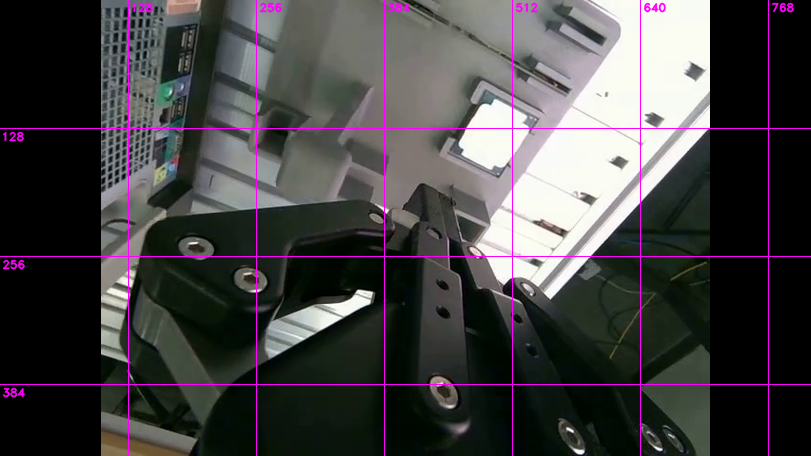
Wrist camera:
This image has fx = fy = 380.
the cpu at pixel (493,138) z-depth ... 28.9 centimeters
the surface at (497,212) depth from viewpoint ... 34.7 centimeters
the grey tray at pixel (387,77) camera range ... 28.3 centimeters
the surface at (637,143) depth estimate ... 30.9 centimeters
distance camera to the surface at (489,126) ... 28.4 centimeters
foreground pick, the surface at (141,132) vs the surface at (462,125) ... The surface at (141,132)
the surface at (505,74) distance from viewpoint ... 27.8 centimeters
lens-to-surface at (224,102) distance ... 30.5 centimeters
